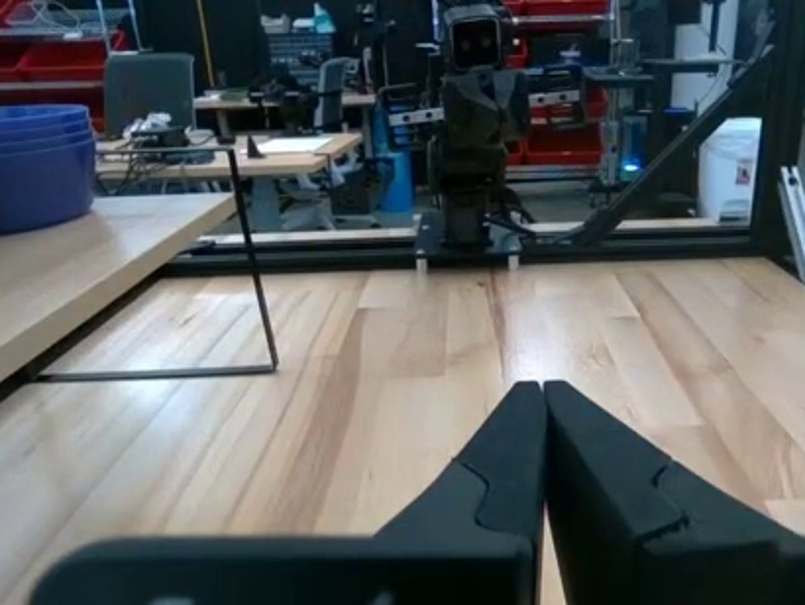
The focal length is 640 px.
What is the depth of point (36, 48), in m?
3.455
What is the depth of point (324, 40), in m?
3.485
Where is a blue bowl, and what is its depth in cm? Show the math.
Pixel: (32, 189)
Edges: (18, 154), (30, 228)
Apparent size = √((30 − 18)² + (228 − 154)²) = 75 px
Real size ≈ 4.4 cm
Distance from the camera = focal length × real size ÷ apparent size = 640 × 4.4 ÷ 75 = 37.5 cm
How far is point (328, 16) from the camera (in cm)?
347.5
